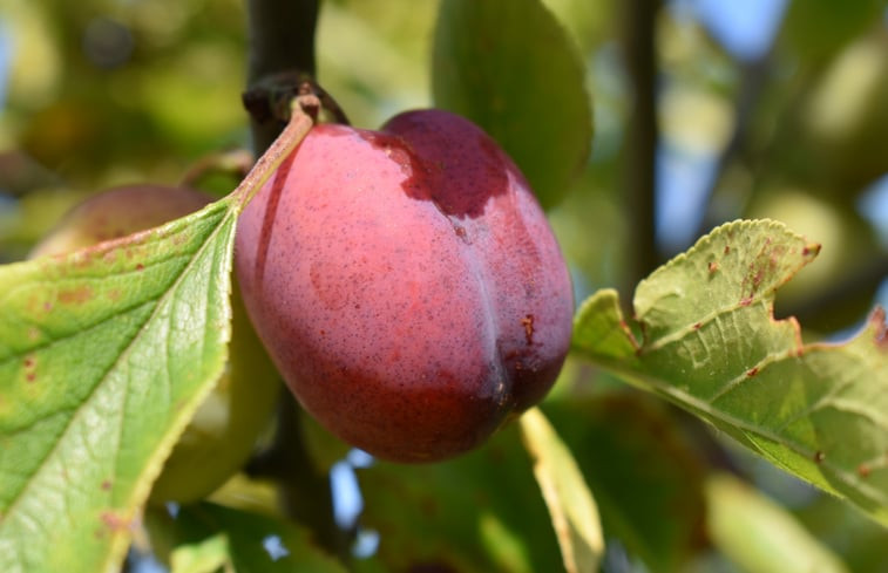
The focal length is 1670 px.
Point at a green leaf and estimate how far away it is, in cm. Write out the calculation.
Location: (754, 361)
Edge pixels: (642, 281), (886, 457)
Size in pixels = √((886 - 642)² + (457 - 281)²) = 301 px
Real size ≈ 3.9 cm
Depth = focal length × real size / size in pixels = 1670 × 3.9 / 301 = 21.6 cm
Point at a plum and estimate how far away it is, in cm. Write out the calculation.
Location: (407, 282)
Edge pixels: (312, 131), (492, 430)
Size in pixels = √((492 - 312)² + (430 - 131)²) = 349 px
Real size ≈ 4.5 cm
Depth = focal length × real size / size in pixels = 1670 × 4.5 / 349 = 21.5 cm
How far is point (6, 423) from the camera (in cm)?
19.9
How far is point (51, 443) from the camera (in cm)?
20.0
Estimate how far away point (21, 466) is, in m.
0.20
